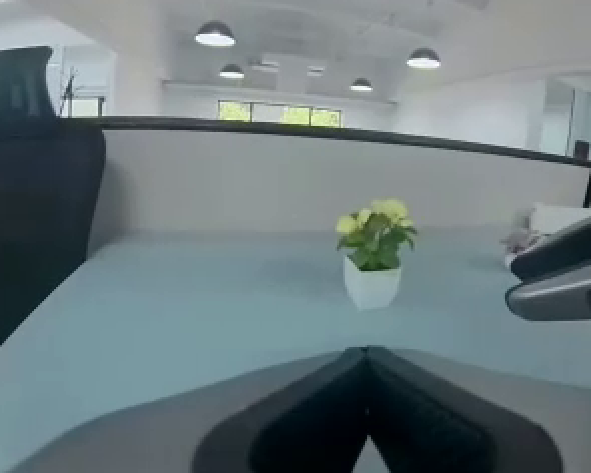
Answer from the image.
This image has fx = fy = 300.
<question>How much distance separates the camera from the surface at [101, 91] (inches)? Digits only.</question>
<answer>168.9</answer>
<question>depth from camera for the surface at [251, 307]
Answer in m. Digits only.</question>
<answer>0.438</answer>
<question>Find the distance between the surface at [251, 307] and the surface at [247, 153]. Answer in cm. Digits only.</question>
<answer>37.3</answer>
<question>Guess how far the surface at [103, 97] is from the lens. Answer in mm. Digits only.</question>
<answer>4330</answer>
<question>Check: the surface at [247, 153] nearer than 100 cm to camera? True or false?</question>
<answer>True.</answer>
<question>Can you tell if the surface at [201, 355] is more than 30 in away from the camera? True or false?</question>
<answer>False.</answer>
